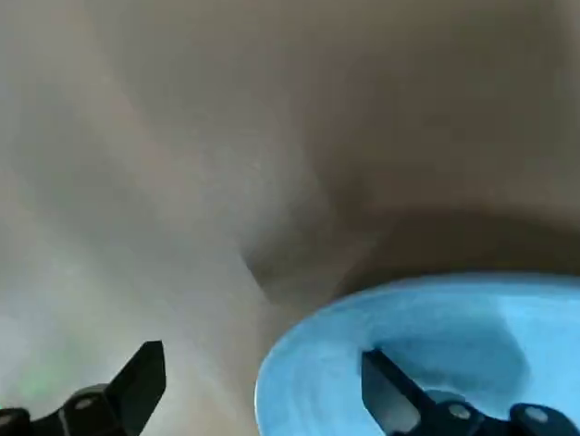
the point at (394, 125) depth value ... 95 millimeters
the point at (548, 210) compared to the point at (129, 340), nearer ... the point at (548, 210)
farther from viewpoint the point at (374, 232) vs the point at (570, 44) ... the point at (374, 232)
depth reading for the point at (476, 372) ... 116 millimeters
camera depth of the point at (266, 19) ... 98 millimeters
